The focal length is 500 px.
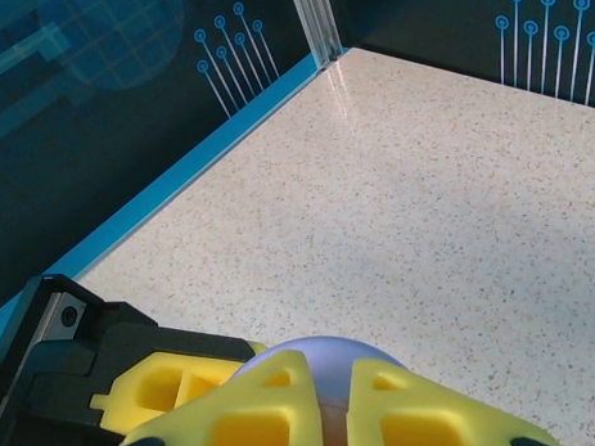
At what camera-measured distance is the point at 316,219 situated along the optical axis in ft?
1.930

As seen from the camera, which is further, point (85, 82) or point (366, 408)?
point (85, 82)

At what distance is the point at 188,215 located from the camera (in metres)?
0.662

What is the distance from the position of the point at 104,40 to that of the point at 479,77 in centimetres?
49.1

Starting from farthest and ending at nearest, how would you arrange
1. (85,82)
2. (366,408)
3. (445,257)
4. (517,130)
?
(85,82) > (517,130) > (445,257) > (366,408)

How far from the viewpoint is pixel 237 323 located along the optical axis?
53.0 centimetres

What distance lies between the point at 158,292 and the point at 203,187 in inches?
6.50

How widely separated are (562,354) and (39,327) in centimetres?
39.1

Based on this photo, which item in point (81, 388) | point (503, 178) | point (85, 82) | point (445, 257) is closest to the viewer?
point (81, 388)

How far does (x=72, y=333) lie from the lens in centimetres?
17.5

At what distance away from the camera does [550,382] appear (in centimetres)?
39.5

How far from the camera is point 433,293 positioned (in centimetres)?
47.8

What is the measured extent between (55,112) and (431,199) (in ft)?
1.514

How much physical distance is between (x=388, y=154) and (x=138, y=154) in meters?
0.353

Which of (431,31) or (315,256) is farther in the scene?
(431,31)

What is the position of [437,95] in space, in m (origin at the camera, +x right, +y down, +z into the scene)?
(0.190, -0.172, 0.662)

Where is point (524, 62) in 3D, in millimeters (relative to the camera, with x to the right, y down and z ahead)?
(282, -199, 597)

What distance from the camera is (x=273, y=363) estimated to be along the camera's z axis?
0.088 m

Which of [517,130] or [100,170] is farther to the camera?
[100,170]

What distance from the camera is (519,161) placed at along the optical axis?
547 mm

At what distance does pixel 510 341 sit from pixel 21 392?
383mm

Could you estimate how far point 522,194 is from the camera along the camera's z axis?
20.39 inches

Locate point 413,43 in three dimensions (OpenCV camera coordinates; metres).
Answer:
(0.169, -0.264, 0.714)
